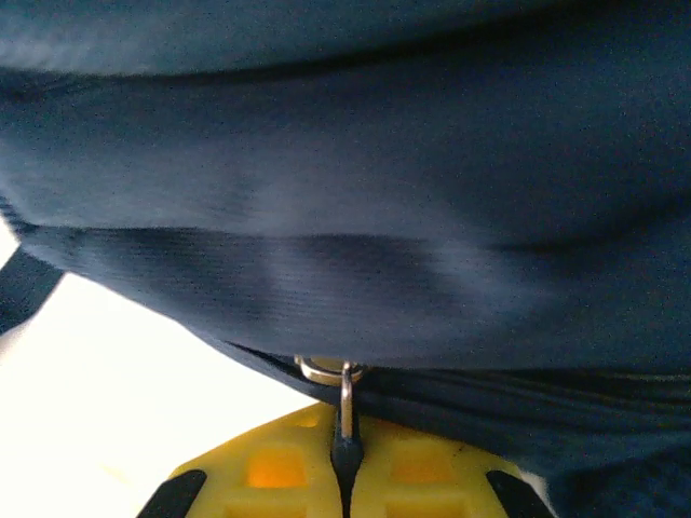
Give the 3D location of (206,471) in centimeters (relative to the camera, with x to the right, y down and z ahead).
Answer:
(-2.1, 3.1, 6.4)

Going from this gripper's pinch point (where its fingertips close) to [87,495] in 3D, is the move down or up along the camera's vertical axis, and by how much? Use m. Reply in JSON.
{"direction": "down", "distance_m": 0.048}

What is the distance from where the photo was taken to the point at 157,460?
14.5 centimetres

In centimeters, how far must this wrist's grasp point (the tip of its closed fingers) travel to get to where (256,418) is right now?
5.6

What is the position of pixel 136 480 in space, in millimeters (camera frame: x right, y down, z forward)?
(-73, 75, 146)

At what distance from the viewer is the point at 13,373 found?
16.1 centimetres

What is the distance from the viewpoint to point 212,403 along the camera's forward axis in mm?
142

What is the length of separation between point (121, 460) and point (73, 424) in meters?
0.024

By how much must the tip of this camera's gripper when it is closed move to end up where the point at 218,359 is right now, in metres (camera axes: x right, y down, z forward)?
(-0.043, -0.003, 0.049)

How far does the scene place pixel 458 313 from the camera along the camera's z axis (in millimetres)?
68

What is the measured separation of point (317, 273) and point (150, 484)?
121 millimetres

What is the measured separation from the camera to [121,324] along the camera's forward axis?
15.2 centimetres

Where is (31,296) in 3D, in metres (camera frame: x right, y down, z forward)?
(-0.120, 0.012, 0.160)

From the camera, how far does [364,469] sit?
0.064 metres

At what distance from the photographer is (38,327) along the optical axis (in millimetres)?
160

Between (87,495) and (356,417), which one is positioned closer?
(356,417)

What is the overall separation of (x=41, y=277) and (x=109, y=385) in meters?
0.050

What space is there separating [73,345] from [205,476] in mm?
124

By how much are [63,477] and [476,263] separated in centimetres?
16.9

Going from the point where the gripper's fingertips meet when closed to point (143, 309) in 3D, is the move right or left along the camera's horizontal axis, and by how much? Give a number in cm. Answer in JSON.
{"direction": "left", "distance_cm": 7.3}

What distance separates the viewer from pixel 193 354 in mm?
145

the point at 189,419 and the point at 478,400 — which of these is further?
the point at 189,419

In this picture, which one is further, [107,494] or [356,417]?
[107,494]

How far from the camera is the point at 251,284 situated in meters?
0.075

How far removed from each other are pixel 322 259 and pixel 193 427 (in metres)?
0.102
